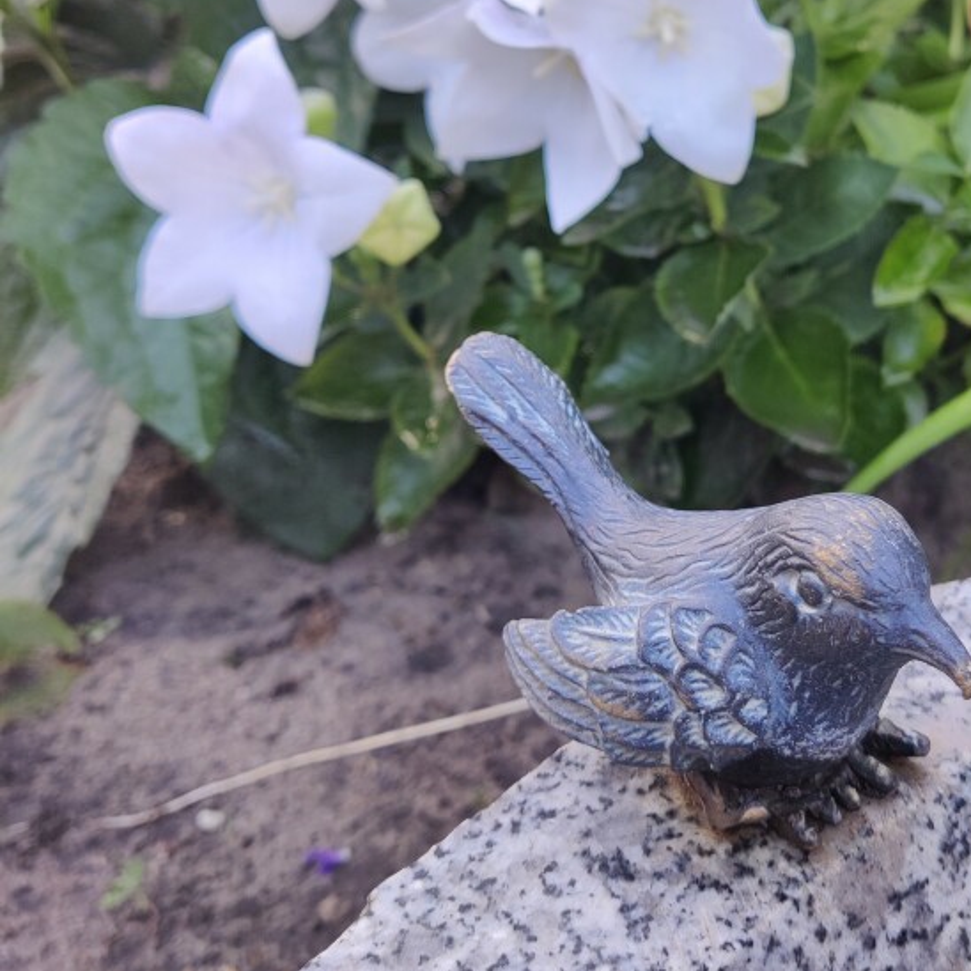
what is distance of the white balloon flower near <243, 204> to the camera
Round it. 40 cm
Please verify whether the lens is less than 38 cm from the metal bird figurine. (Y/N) Y
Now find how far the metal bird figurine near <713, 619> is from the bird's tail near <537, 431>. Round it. 5 cm
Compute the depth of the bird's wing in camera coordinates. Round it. 29 cm
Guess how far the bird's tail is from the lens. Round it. 32 cm
